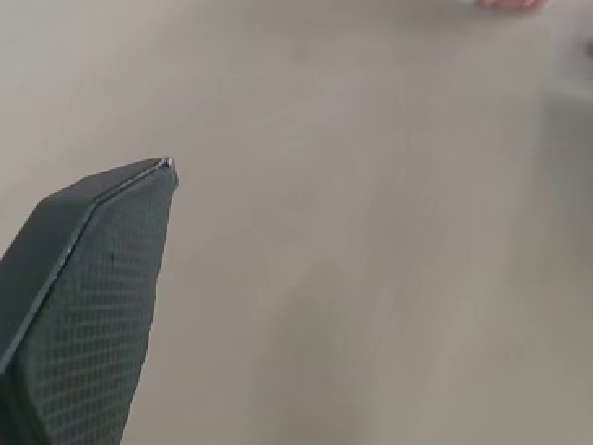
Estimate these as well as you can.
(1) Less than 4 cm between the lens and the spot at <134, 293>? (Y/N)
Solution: N
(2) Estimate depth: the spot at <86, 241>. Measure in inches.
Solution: 2.8 in
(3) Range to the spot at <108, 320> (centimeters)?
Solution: 7.6 cm
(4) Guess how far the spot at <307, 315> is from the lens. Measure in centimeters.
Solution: 19.3 cm
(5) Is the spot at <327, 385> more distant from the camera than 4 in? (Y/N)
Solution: Y
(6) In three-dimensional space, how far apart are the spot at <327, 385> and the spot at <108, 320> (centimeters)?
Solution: 10.9 cm
